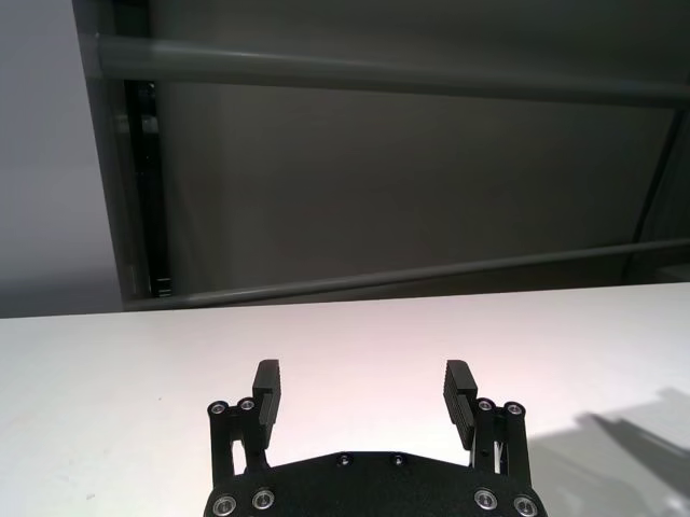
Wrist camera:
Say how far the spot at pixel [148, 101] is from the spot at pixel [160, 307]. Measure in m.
around 0.372 m
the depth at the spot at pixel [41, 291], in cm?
around 42.9 cm
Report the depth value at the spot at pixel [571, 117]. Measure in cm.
around 105.3 cm
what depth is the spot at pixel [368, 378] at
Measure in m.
around 0.343 m
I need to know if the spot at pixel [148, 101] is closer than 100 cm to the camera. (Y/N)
Y
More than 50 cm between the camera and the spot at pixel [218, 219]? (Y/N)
Y
